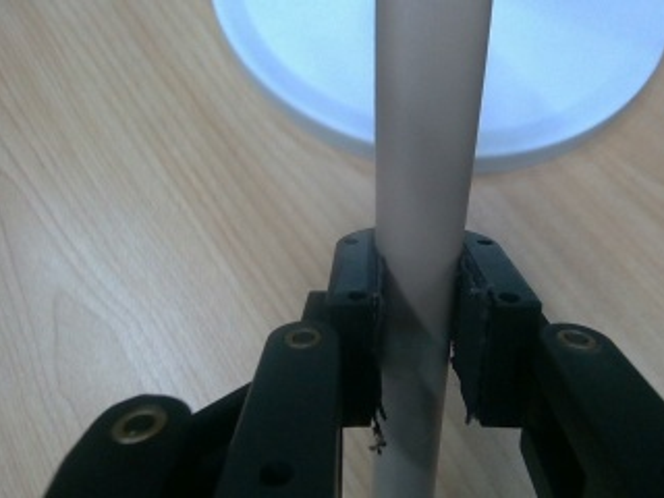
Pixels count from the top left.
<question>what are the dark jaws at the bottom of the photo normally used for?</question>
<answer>they're used for gripping and holding onto things.</answer>
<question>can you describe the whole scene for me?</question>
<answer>a dark two-fingered gripper is closed around a pale, smooth rod, above a light wood-grain surface. a round white object with a raised rim sits on the surface near the top, partly cut off by the edge of the photo.</answer>
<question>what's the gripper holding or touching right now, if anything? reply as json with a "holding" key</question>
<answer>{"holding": "a pale, smooth rod"}</answer>
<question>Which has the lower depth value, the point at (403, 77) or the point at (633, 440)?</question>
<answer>The point at (633, 440)</answer>
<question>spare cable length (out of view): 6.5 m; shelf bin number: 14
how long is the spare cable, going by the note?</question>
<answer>6.5 m</answer>
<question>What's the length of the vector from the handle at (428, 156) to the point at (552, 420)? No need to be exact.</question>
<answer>About 5 cm</answer>
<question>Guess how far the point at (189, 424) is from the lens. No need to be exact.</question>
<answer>About 6 cm</answer>
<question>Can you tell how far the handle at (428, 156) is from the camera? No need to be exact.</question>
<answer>About 7 cm</answer>
